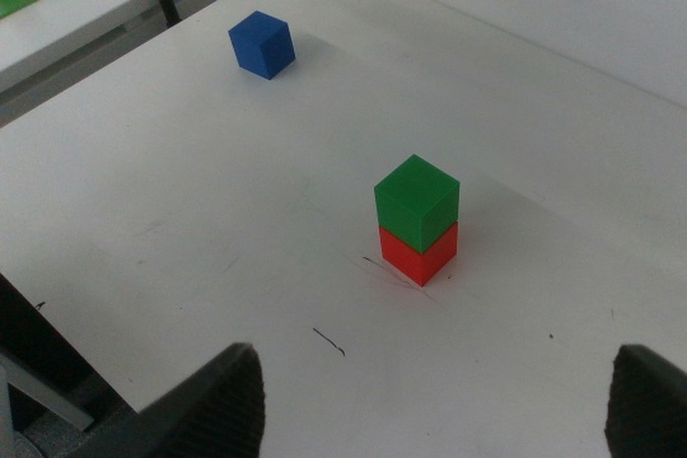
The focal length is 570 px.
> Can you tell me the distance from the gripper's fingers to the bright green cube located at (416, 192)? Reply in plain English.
Around 33.7 cm to the bright green cube located at (416, 192).
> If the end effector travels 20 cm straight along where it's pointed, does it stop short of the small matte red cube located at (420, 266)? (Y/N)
Y
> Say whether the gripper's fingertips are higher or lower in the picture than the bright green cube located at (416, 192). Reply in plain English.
In the picture, the gripper's fingertips appear lower than the bright green cube located at (416, 192).
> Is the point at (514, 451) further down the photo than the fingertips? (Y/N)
Y.
